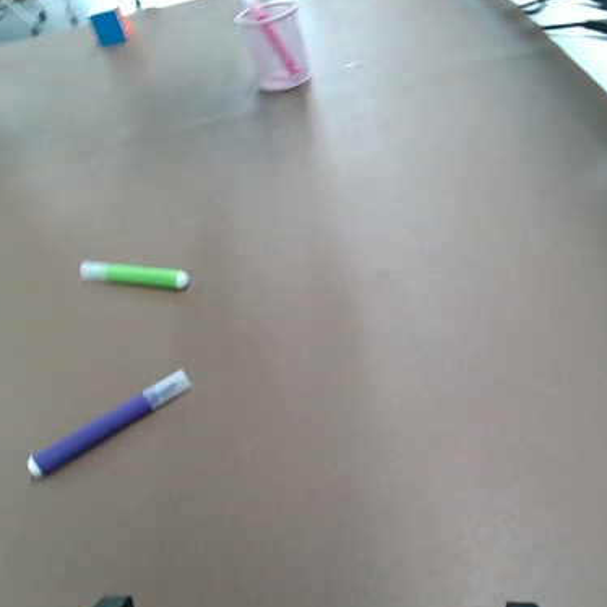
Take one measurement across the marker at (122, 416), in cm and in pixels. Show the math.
Real size ≈ 13.1 cm
Opposite edges: (30, 470), (187, 379)
Size in pixels = √((187 - 30)² + (470 - 379)²) = 181 px
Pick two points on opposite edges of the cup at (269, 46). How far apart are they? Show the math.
Real size ≈ 7.5 cm
Opposite edges: (251, 50), (302, 40)
Size in pixels = √((302 - 251)² + (50 - 40)²) = 52 px
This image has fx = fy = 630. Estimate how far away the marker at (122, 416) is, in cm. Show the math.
Depth = focal length × real size / size in pixels = 630 × 13.1 / 181 = 45.6 cm
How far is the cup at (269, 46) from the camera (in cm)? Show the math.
Depth = focal length × real size / size in pixels = 630 × 7.5 / 52 = 90.9 cm
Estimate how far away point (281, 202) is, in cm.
69.3
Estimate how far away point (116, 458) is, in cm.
46.5
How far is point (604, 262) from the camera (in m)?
0.522
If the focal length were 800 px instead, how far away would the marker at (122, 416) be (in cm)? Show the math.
Depth = focal length × real size / size in pixels = 800 × 13.1 / 181 = 57.9 cm
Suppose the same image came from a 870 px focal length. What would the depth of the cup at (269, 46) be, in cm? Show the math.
Depth = focal length × real size / size in pixels = 870 × 7.5 / 52 = 125.5 cm
